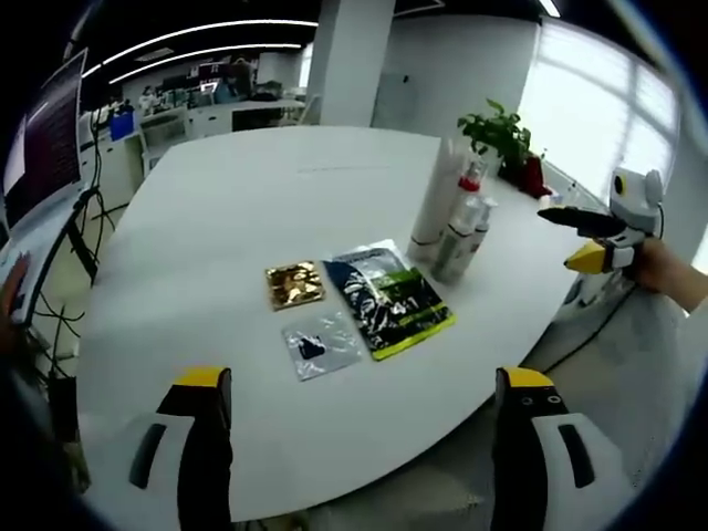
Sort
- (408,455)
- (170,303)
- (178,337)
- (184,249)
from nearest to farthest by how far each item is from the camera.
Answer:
(408,455)
(178,337)
(170,303)
(184,249)

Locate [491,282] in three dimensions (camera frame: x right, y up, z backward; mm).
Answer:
(213, -28, -332)

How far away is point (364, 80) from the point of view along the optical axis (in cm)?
225.4

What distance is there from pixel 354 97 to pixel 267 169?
2653 millimetres

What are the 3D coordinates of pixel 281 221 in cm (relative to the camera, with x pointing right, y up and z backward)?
(-12.5, 7.0, -36.0)

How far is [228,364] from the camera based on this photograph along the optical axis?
7.28 inches

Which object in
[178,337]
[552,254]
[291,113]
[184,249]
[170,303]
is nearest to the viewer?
[178,337]

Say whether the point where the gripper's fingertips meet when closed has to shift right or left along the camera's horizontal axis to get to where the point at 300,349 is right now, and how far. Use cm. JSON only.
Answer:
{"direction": "left", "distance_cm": 5.4}

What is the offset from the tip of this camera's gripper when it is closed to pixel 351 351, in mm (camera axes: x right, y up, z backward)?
(-5, -35, -97)

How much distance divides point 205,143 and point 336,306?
916 mm

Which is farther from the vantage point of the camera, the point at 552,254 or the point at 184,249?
the point at 552,254

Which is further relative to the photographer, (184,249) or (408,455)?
(184,249)

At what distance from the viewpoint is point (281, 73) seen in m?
3.557

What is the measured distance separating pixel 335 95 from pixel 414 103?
3.672 feet

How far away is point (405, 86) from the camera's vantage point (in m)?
2.589

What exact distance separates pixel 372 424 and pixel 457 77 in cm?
323.0

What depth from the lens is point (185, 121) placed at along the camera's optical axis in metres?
1.119

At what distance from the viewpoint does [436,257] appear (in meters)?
0.303

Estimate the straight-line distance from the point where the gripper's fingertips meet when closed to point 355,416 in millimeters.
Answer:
94

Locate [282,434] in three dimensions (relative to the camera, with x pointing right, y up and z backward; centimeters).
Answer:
(-6.3, -14.0, -15.0)

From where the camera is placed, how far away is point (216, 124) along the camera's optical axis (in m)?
1.573

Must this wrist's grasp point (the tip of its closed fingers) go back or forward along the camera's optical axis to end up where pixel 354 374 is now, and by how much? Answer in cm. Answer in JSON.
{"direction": "forward", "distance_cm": 7.9}

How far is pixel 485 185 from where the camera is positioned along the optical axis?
2.387 feet

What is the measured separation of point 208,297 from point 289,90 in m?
5.457

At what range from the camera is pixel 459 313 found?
0.907 ft

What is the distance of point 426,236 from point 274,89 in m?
4.017
